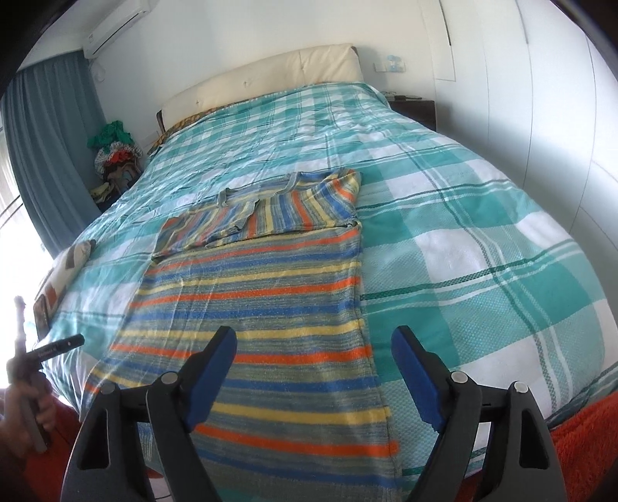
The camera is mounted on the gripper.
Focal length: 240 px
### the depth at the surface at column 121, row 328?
It's roughly 273 mm from the lens.

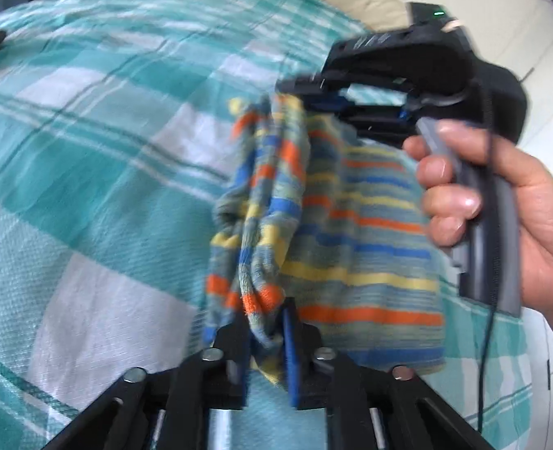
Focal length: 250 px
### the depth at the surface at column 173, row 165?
It's roughly 176 mm from the lens.

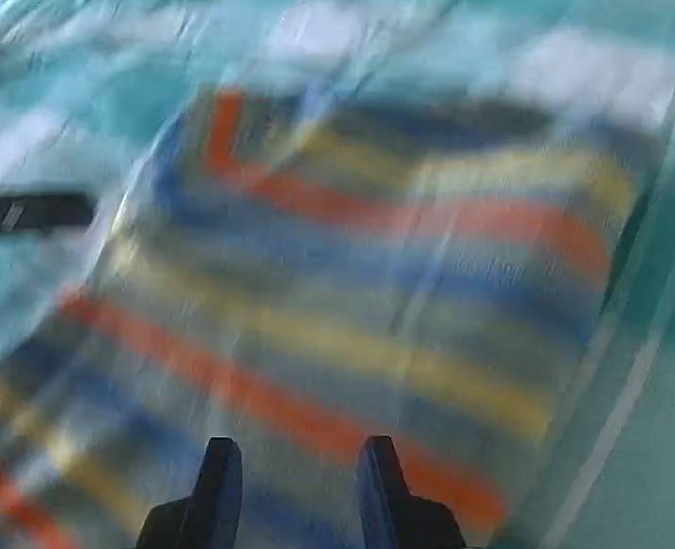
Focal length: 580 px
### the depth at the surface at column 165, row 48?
It's roughly 390 mm from the lens.

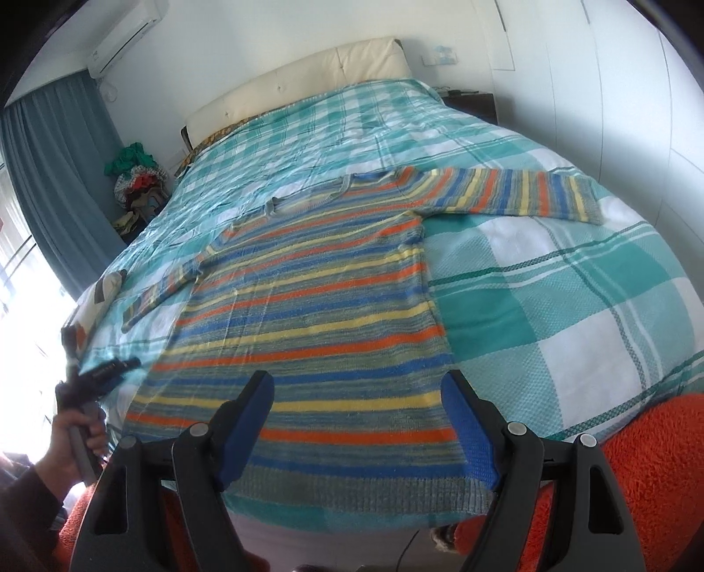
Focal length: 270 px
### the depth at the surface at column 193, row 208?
It's roughly 917 mm from the lens.

